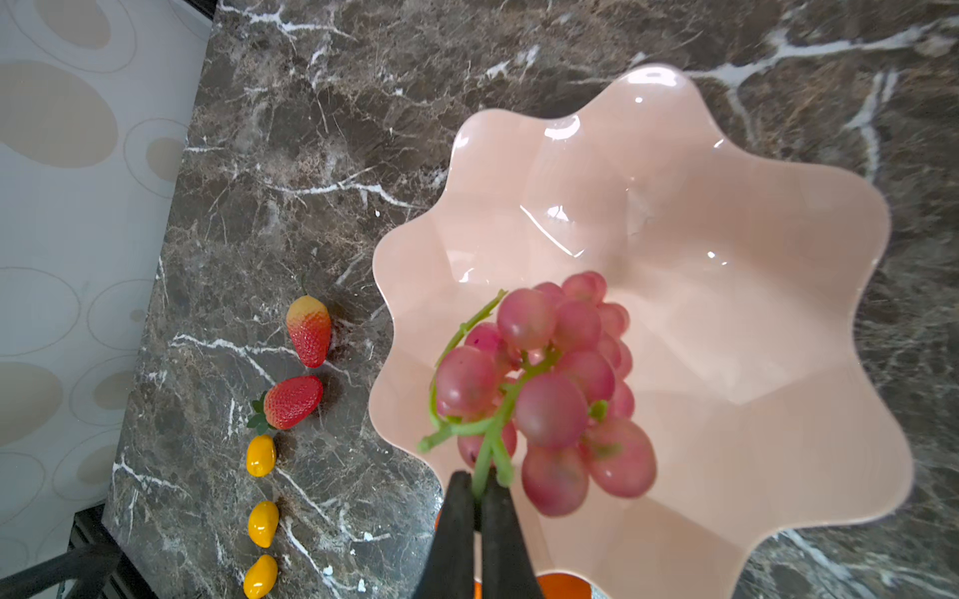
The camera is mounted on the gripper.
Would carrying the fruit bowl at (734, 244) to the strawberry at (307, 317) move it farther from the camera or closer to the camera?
farther
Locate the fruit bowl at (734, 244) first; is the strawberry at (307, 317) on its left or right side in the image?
left
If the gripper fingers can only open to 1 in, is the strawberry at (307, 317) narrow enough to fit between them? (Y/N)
N
